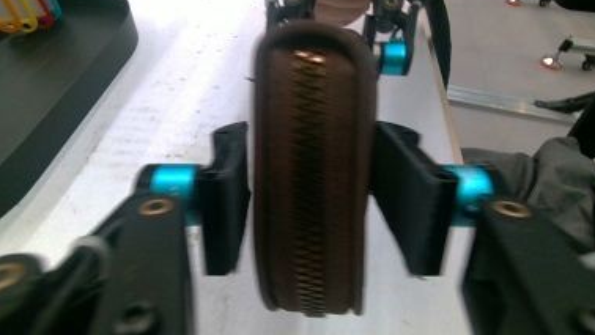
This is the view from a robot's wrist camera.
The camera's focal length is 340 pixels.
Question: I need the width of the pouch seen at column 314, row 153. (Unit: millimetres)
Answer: 31

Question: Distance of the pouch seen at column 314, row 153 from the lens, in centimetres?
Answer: 8.8

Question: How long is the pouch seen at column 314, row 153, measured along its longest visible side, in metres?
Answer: 0.082

